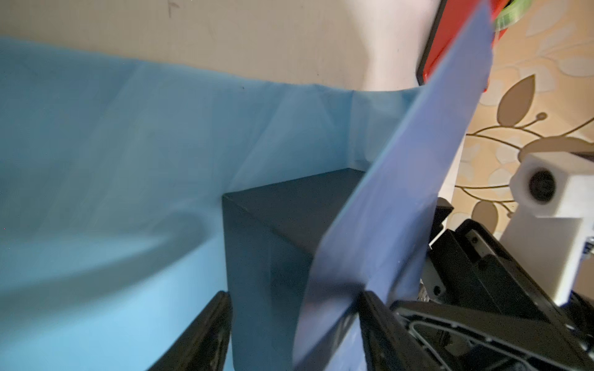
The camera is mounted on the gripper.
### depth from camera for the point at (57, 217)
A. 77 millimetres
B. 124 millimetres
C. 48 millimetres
A.

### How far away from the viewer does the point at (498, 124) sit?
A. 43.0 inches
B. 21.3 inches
B.

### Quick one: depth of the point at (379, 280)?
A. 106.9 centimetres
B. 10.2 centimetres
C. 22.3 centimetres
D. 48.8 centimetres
B.

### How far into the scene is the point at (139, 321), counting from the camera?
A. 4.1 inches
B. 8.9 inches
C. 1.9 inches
A.

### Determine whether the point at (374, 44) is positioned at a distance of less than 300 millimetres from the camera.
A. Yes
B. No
A.

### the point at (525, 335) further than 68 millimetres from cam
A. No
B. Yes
B.

